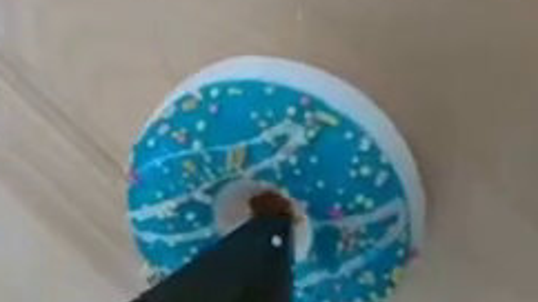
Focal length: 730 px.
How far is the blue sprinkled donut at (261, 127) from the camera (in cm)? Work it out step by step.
Real size ≈ 4.4 cm
Opposite edges: (145, 129), (410, 257)
Size in the image = √((410 - 145)² + (257 - 129)²) = 294 px
Depth = focal length × real size / size in the image = 730 × 4.4 / 294 = 10.9 cm
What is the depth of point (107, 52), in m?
0.13
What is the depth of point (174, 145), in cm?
10.6
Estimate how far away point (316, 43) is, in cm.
11.8
